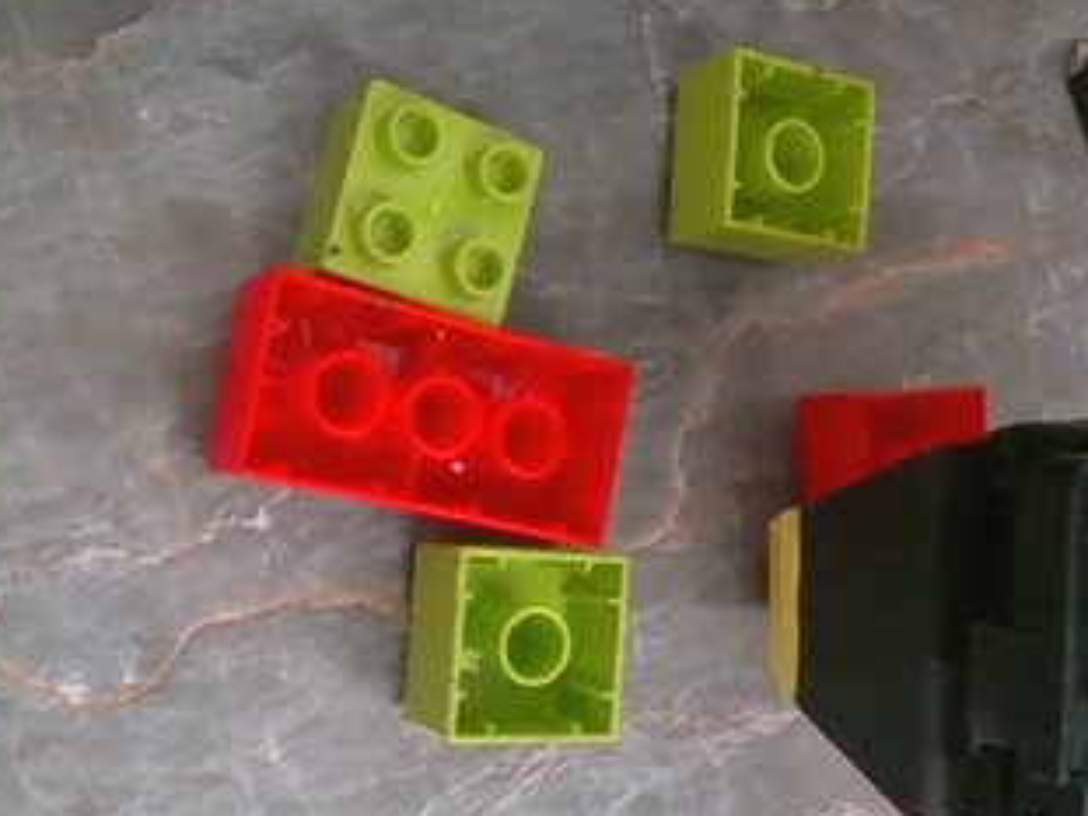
Q1. Suppose the small green brick seen at (771, 131) stays put and the yellow-green lego seen at (421, 201) gets nudged toward it. Seen from the camera, does the yellow-green lego seen at (421, 201) slide left or right? Format: JSON
A1. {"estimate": "right"}

Q2. Hooking the small green brick seen at (771, 131) and towing it leftward across the picture would take it which way, away from the centre or toward the centre? Format: JSON
A2. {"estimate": "toward the centre"}

